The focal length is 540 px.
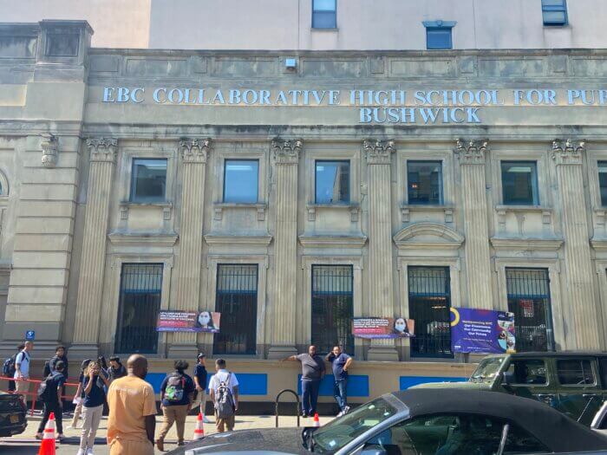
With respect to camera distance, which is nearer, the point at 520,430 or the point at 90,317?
the point at 520,430

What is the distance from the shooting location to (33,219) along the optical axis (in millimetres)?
15969

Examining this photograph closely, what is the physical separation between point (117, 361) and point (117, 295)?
3.89 meters

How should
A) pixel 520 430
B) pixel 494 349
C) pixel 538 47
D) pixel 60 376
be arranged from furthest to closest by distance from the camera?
pixel 538 47 → pixel 494 349 → pixel 60 376 → pixel 520 430

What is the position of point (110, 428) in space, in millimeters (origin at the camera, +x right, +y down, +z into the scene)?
(-2002, 2087, 5648)

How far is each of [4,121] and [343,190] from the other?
10.6 metres

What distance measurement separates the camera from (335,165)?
1678cm

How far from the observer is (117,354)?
15453 millimetres

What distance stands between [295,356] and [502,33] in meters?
14.5

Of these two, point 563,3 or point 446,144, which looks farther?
point 563,3

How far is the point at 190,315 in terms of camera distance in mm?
15430

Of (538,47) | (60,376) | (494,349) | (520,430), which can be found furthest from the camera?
(538,47)

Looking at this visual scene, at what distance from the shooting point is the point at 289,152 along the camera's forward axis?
16.6 metres

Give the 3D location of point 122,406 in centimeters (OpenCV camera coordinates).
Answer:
(-187, 186, 564)

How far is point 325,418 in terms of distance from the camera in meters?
14.5

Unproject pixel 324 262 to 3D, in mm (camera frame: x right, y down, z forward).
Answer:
(622, 1016, 15945)

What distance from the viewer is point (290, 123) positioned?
658 inches

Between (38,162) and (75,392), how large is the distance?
270 inches

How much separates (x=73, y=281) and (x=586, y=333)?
14667mm

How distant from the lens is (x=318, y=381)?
46.6 feet

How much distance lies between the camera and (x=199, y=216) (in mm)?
16172

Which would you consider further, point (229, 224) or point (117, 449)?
point (229, 224)

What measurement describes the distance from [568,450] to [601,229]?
13.1 metres
